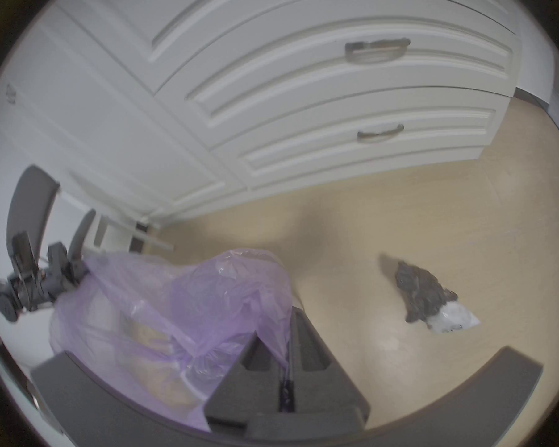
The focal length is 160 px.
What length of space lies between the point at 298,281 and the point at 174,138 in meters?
0.486

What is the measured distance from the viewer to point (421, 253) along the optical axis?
305 millimetres

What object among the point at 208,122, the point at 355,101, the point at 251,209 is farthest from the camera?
the point at 251,209

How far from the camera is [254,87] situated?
0.759ft

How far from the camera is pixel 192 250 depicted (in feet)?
2.137

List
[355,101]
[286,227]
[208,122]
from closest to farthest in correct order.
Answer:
[355,101] → [208,122] → [286,227]

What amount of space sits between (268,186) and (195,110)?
30.8 centimetres

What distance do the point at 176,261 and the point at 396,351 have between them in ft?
2.876

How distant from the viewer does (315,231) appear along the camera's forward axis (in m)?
0.450

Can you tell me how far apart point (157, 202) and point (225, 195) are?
0.331m

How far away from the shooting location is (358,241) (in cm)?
38.8

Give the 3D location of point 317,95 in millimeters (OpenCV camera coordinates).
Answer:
(69, -234, 242)

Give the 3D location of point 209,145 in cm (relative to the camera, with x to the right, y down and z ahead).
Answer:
(-17.0, -19.2, 35.0)

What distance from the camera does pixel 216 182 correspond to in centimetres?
48.3

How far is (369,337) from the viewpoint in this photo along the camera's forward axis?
0.286m

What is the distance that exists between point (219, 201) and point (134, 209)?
1.644ft

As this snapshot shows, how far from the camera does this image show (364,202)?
41.9 cm

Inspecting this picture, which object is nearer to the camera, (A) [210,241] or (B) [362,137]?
(B) [362,137]

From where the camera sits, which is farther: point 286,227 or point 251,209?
point 251,209

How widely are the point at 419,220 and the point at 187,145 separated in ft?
2.044

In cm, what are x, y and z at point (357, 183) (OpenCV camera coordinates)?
(23.5, -12.2, 44.8)

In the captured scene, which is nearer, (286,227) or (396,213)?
(396,213)

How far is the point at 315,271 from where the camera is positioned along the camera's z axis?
1.335 feet
